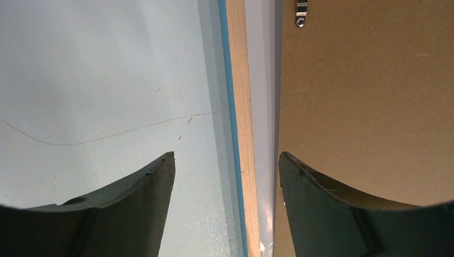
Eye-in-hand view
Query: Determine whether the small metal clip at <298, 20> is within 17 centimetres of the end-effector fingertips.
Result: Yep.
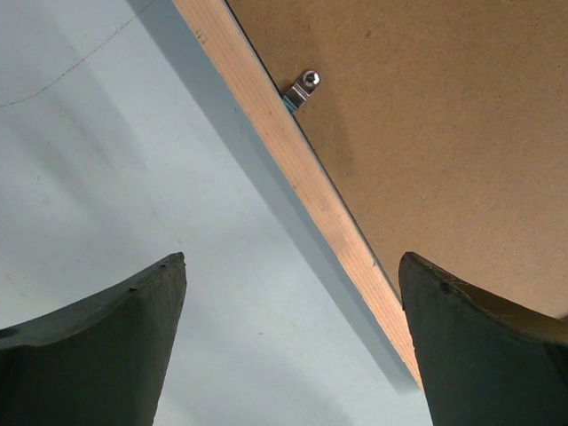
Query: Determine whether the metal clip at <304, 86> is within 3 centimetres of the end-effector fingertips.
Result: Nope.
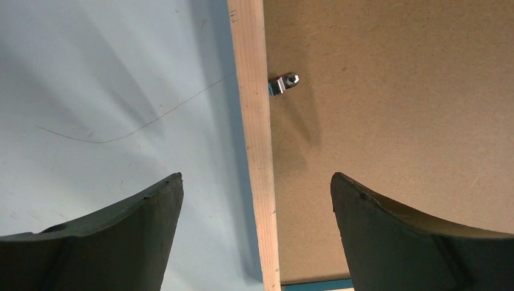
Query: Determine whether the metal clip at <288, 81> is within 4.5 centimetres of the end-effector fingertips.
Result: Nope.
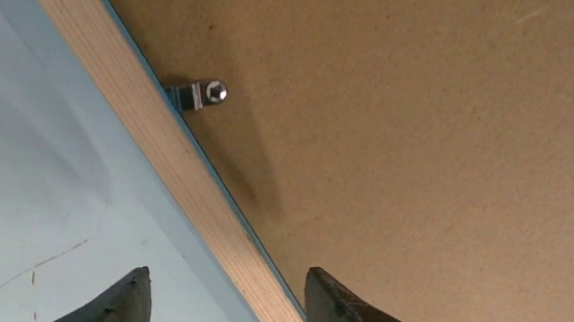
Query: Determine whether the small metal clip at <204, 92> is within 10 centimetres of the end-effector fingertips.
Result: Yep.
